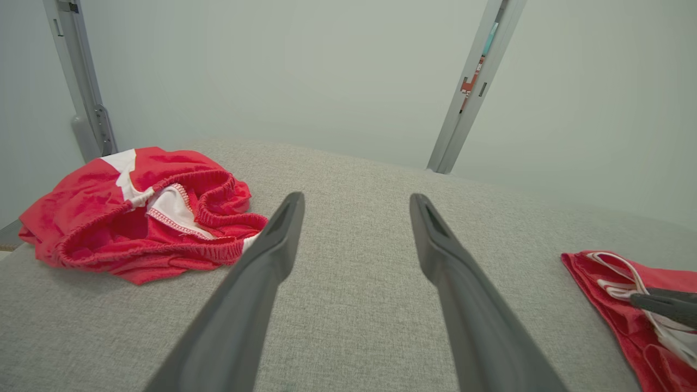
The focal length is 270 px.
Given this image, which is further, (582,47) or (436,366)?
(582,47)

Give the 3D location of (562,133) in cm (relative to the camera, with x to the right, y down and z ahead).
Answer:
(57.0, -14.3, 69.6)

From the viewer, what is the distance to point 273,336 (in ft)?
0.606

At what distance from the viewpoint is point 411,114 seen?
2.305 ft

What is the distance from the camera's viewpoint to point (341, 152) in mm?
769

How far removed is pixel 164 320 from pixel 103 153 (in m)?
0.878

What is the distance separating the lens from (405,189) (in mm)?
381

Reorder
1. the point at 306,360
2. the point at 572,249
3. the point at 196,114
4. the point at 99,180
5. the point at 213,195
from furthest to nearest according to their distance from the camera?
the point at 196,114, the point at 572,249, the point at 99,180, the point at 213,195, the point at 306,360

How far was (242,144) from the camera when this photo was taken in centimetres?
43.2

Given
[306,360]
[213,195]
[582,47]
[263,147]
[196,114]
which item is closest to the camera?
[306,360]

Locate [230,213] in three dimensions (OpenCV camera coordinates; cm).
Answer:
(-11.3, 2.5, 25.4)

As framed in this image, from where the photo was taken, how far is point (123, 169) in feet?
0.918

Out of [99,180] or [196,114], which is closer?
[99,180]

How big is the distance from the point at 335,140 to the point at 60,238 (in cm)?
61.5

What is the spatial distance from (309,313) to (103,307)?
0.476ft

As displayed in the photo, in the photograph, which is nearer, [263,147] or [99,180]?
[99,180]

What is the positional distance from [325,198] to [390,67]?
463 mm

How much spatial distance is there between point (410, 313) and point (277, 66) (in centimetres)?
64.7

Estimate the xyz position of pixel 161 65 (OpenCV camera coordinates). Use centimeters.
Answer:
(-48.8, -31.9, 68.2)

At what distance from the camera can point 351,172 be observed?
1.301 ft

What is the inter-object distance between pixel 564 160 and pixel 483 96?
1.044ft

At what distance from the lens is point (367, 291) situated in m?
0.225

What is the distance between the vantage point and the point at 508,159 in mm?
747
